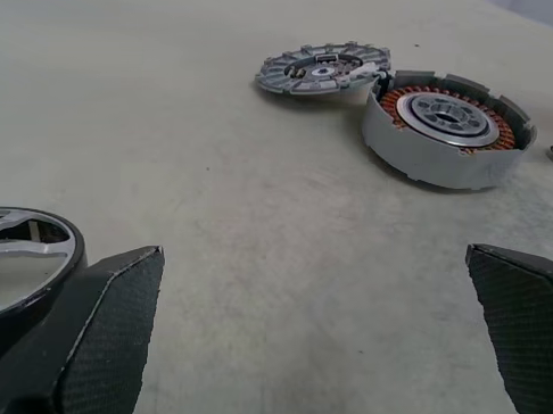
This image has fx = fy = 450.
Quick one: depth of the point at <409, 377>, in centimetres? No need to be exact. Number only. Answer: 14
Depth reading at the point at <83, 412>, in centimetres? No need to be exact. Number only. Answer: 6
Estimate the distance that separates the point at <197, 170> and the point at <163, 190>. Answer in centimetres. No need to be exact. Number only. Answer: 2
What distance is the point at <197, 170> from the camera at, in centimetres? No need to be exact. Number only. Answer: 21
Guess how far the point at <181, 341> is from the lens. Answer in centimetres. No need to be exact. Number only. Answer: 14
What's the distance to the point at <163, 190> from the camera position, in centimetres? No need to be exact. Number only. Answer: 19
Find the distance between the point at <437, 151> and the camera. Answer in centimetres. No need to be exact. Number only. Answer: 21
